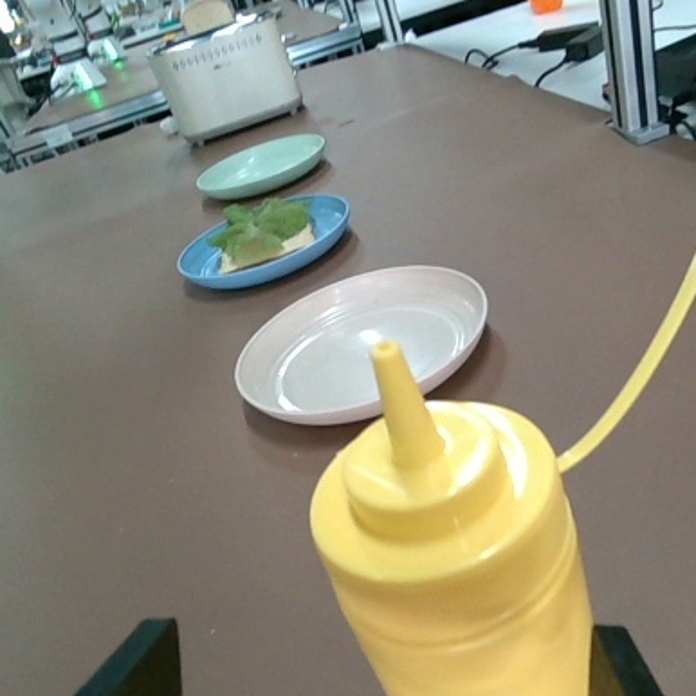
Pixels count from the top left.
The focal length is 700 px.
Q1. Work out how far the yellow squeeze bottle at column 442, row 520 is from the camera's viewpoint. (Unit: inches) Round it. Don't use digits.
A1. six inches

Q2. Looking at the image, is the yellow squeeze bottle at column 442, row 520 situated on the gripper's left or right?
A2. right

